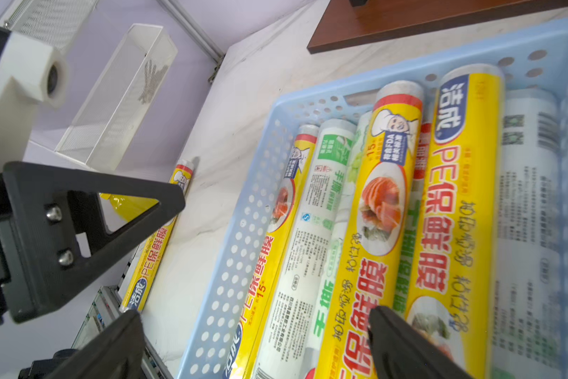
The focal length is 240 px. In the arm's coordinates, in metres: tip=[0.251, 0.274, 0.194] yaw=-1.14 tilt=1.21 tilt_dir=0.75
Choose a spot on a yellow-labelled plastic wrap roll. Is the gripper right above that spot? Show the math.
Yellow-labelled plastic wrap roll: pixel (346, 378)
Going straight down, the gripper lands at: (349, 341)
Gap right in the picture ≈ -0.007 m
Gap up in the picture ≈ -0.019 m
Picture right, in the arm's axes = (cos(yaw), sin(yaw)) = (cos(-1.14), sin(-1.14)) = (0.418, -0.909)
Picture up, in the arm's axes = (-sin(yaw), cos(yaw)) = (0.909, 0.418)
Move = gap right × picture right + gap up × picture up = -0.007 × (0.418, -0.909) + (-0.019) × (0.909, 0.418) = (-0.020, -0.002) m
New position = tip + move = (0.251, 0.274) + (-0.020, -0.002) = (0.231, 0.272) m
Distance to move = √((-0.020)² + (-0.002)²) = 0.02010 m
Lined up (within 0.02 m)? 0.02010 ≥ 0.02, so no
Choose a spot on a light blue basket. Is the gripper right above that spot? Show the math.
Light blue basket: pixel (327, 100)
Going straight down, the gripper lands at: (349, 341)
Gap right in the picture ≈ 0.025 m (as if seen from straight overhead; perspective puts the point's pixel left of the landing spot)
Gap up in the picture ≈ 0.224 m
Picture right, in the arm's axes = (cos(yaw), sin(yaw)) = (cos(-1.14), sin(-1.14)) = (0.418, -0.909)
Picture up, in the arm's axes = (-sin(yaw), cos(yaw)) = (0.909, 0.418)
Move = gap right × picture right + gap up × picture up = 0.025 × (0.418, -0.909) + 0.224 × (0.909, 0.418) = (0.214, 0.071) m
New position = tip + move = (0.251, 0.274) + (0.214, 0.071) = (0.465, 0.345) m
Distance to move = √(0.214² + 0.071²) = 0.225 m
Lined up (within 0.02 m)? 0.225 ≥ 0.02, so no
